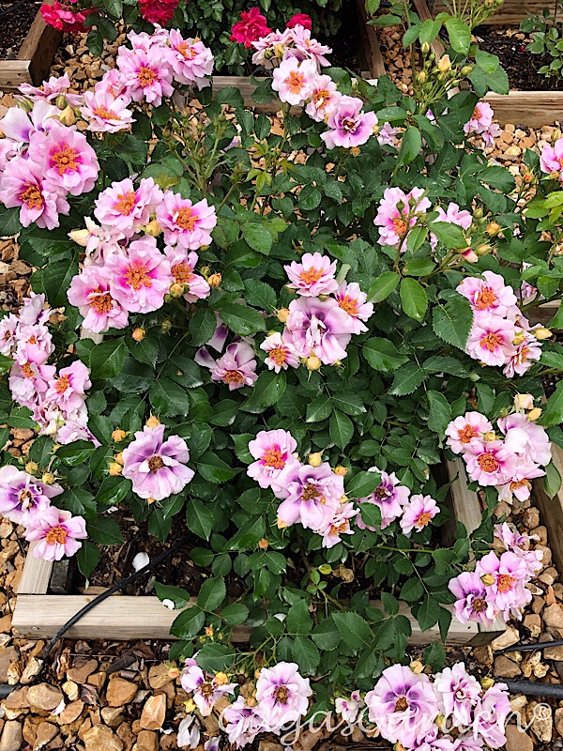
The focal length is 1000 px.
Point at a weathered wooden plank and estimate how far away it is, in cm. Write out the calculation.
Position in the image: (159, 620)
Edge pixels: (16, 613), (478, 632)
Span in pixels = √((478 - 16)² + (632 - 613)²) = 462 px
Physical span ≈ 62.4 cm
Depth = focal length × physical span / span in pixels = 1000 × 62.4 / 462 = 135.1 cm
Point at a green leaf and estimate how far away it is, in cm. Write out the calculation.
Position in the image: (453, 319)
Edge pixels: (450, 290), (458, 348)
Span in pixels = √((458 - 450)² + (348 - 290)²) = 59 px
Physical span ≈ 6.4 cm
Depth = focal length × physical span / span in pixels = 1000 × 6.4 / 59 = 108.5 cm
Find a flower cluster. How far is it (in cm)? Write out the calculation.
Position in the image: (327, 492)
Edge pixels: (251, 464), (425, 526)
Span in pixels = √((425 - 251)² + (526 - 464)²) = 185 px
Physical span ≈ 20.4 cm
Depth = focal length × physical span / span in pixels = 1000 × 20.4 / 185 = 110.3 cm
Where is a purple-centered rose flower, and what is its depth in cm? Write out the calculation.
Position in the image: (157, 464)
Edge pixels: (143, 429), (170, 495)
Span in pixels = √((170 - 143)² + (495 - 429)²) = 71 px
Physical span ≈ 7.6 cm
Depth = focal length × physical span / span in pixels = 1000 × 7.6 / 71 = 107.0 cm
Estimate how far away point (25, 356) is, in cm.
116.5
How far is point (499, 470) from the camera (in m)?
1.145
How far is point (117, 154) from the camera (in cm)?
117.8
